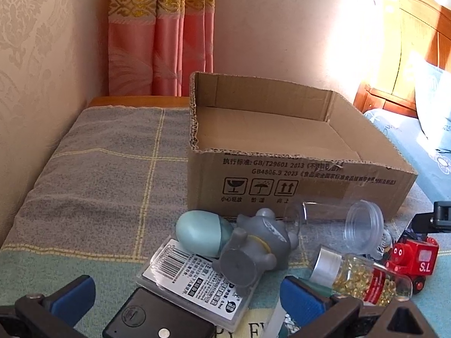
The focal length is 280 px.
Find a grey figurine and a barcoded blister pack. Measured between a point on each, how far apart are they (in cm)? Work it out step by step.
Grey figurine: pixel (259, 244), depth ≈ 19.7 cm
Barcoded blister pack: pixel (182, 277), depth ≈ 21.7 cm
Difference in the image plane ≈ 6.2 cm
Depth difference = 21.7 − 19.7 = 2.0 cm
Distance = √(difference in the image plane² + depth difference²) = √(6.2² + 2.0²) = 6.5 cm
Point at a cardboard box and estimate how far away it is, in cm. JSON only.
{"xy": [266, 142], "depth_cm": 37.0}
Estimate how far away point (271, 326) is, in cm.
15.9
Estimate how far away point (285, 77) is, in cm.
106.5
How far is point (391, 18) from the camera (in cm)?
69.5
